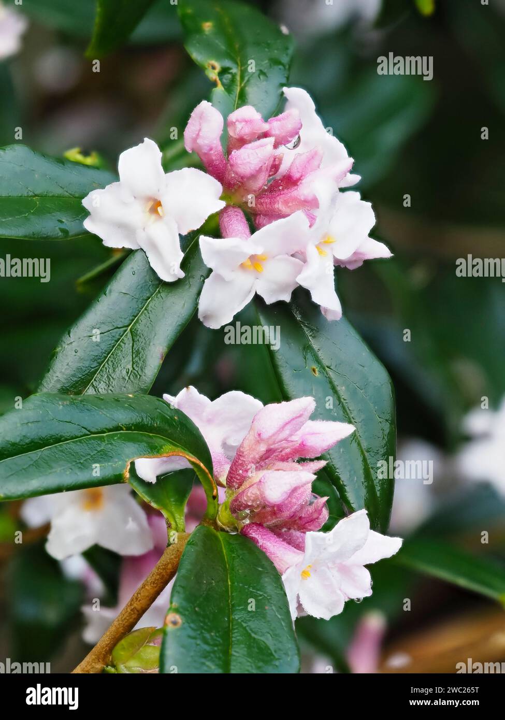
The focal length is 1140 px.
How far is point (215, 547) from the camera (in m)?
0.163
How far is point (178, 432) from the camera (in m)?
0.166
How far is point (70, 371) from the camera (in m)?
0.172
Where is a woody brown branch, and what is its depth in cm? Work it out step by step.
Location: (135, 607)
Opposite edges: (84, 672), (189, 535)
Apparent size = √((189 - 84)² + (672 - 535)²) = 173 px
True size ≈ 2.5 cm
Distance = focal length × true size / apparent size = 1140 × 2.5 / 173 = 16.5 cm
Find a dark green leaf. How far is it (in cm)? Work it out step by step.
Location: (346, 400)
Opposite edges: (294, 302), (385, 529)
Apparent size = √((385 - 294)² + (529 - 302)²) = 245 px
True size ≈ 3.9 cm
Distance = focal length × true size / apparent size = 1140 × 3.9 / 245 = 18.1 cm
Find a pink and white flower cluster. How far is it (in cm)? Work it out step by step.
Location: (245, 198)
Opposite edges: (83, 200), (372, 215)
Apparent size = √((372 - 83)² + (215 - 200)²) = 289 px
True size ≈ 4.5 cm
Distance = focal length × true size / apparent size = 1140 × 4.5 / 289 = 17.8 cm
